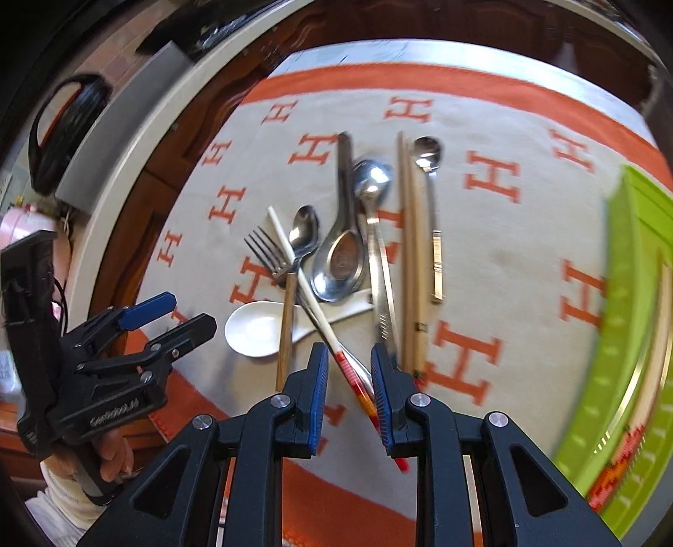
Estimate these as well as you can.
In this picture, how far from the camera is the point at [435, 271]? No need to be exact. Reply in plain English.
=> The camera is separated from the point at [435, 271] by 17 centimetres.
How far apart, point to point, are the point at [515, 272] and the point at [300, 301]? No need to be exact. Reply in plain English.
=> Measured point to point, the point at [515, 272] and the point at [300, 301] are 16 centimetres apart.
Would the point at [190, 148] be farther from the viewpoint than the point at [300, 301]? (Y/N)
=> Y.
Of the point at [329, 253] and the point at [338, 363], which is a longer way from the camera? Reply in plain English.
=> Checking the point at [329, 253] against the point at [338, 363], the farther from the camera turns out to be the point at [329, 253].
From the camera, how far is the point at [515, 272]? No need to be exact. Reply in plain English.
=> In camera coordinates, the point at [515, 272] has a depth of 15 centimetres.
How far is the point at [329, 253] away from the point at [190, 148]? No need to be exact. Reply in plain English.
=> distance from the point at [329, 253] to the point at [190, 148] is roughly 40 centimetres
